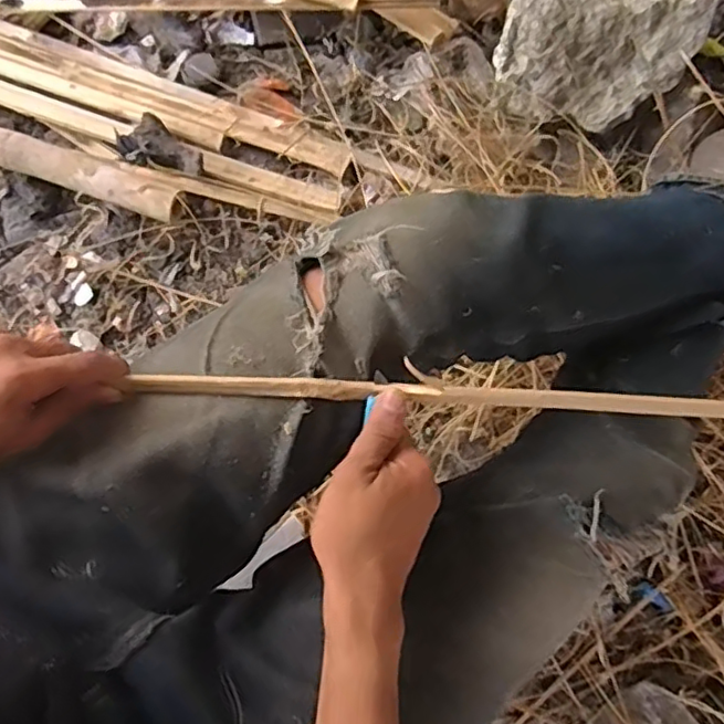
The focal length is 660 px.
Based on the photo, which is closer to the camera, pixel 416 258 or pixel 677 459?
pixel 416 258

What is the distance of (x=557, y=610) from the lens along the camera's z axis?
47.6 cm

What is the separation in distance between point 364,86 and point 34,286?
1.511ft

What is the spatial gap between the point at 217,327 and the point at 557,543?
284mm

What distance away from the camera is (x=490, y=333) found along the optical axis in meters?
0.493

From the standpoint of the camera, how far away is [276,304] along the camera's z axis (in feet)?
1.476

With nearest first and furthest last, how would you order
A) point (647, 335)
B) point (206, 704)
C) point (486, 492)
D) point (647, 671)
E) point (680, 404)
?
1. point (206, 704)
2. point (680, 404)
3. point (486, 492)
4. point (647, 335)
5. point (647, 671)

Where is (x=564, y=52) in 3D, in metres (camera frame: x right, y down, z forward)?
(0.228, -0.349, 0.735)

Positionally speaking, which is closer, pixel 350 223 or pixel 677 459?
pixel 350 223

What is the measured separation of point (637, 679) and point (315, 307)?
0.533 m

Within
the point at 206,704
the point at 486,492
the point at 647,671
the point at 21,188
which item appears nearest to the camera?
the point at 206,704

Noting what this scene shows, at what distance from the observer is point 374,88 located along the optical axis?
80.8 cm

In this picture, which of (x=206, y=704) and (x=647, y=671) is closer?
(x=206, y=704)

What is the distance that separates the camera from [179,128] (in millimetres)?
752

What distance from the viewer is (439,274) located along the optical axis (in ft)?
1.484

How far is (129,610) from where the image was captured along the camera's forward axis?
0.407 metres

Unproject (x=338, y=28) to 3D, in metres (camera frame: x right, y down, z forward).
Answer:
(-0.029, -0.414, 0.807)

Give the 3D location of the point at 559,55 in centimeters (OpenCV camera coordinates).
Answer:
(22.3, -34.5, 73.5)

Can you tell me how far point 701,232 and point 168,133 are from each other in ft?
1.836

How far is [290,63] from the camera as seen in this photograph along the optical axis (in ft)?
2.637

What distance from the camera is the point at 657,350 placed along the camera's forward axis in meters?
0.600

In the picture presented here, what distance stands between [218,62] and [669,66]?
52.4 cm

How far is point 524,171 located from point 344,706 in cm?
59.5
